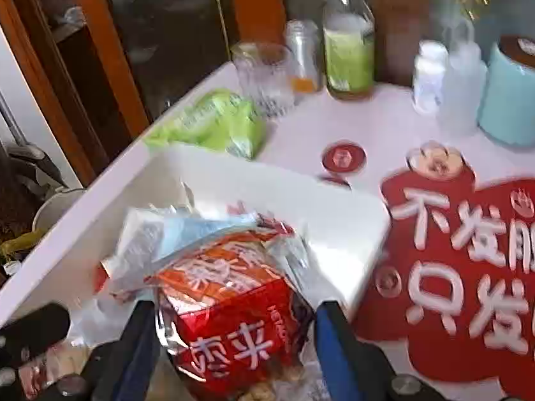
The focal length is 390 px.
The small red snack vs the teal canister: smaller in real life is the small red snack.
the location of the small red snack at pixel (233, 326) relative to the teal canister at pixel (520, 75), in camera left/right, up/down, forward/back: 351 millimeters left, 196 millimeters down and 263 millimeters back
